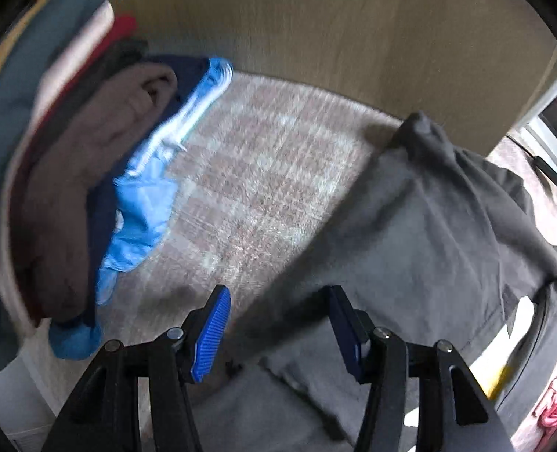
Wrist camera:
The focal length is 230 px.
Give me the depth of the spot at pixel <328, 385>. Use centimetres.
roughly 11.6 cm
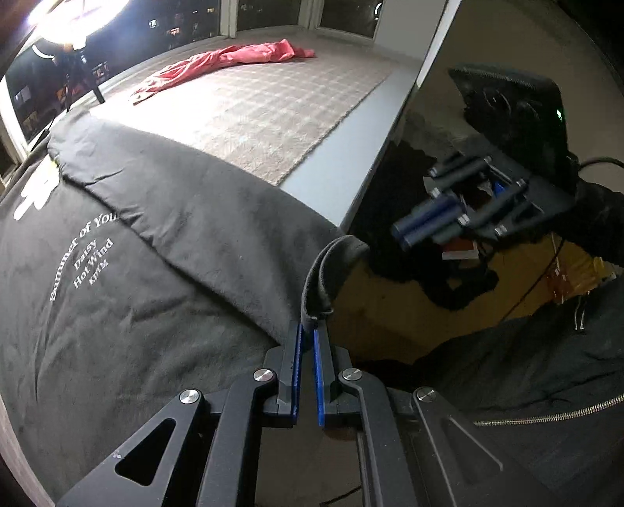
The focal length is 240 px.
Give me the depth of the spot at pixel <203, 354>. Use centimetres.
roughly 13.3 cm
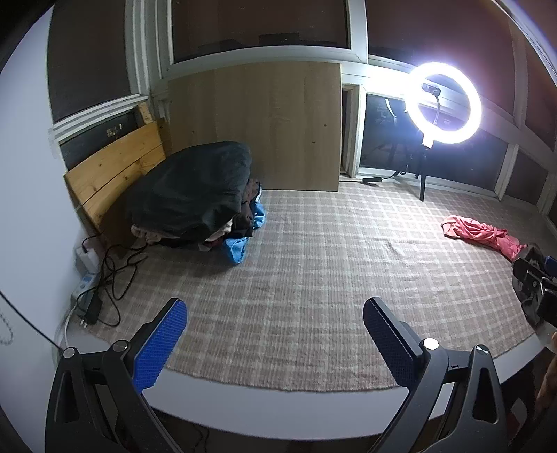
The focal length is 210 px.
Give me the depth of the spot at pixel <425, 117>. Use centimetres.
roughly 46.8 cm
